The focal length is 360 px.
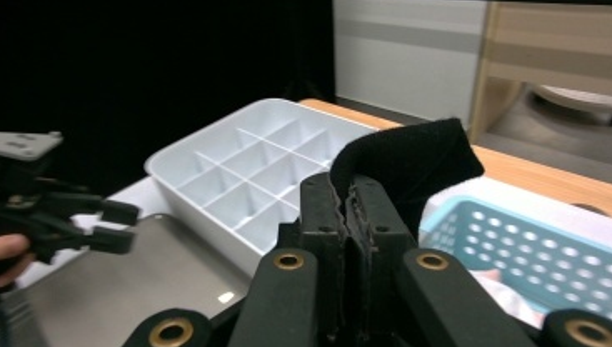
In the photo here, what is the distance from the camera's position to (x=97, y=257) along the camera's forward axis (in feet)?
1.473

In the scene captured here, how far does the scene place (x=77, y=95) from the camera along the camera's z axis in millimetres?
1004

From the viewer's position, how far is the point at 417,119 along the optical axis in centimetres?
170.7

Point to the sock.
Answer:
(407, 159)

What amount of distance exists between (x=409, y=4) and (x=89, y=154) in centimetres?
128.2

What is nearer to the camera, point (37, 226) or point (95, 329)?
point (37, 226)

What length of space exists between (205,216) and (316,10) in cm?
135.8

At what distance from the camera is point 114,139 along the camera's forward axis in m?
1.118

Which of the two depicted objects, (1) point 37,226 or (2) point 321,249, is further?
(1) point 37,226

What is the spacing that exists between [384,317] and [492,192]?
44.8cm

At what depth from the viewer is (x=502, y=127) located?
1.680 metres

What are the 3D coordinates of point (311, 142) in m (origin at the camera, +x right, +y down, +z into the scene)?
(0.007, -0.044, 0.521)

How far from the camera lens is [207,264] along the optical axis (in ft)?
1.374

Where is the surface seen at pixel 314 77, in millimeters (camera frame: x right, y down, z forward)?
(39, -440, 1674)

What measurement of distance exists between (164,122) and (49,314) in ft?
3.031

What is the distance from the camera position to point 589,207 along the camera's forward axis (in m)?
0.446

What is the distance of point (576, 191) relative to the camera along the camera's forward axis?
475 mm

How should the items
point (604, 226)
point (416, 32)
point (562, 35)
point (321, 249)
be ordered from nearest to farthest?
point (321, 249), point (604, 226), point (562, 35), point (416, 32)
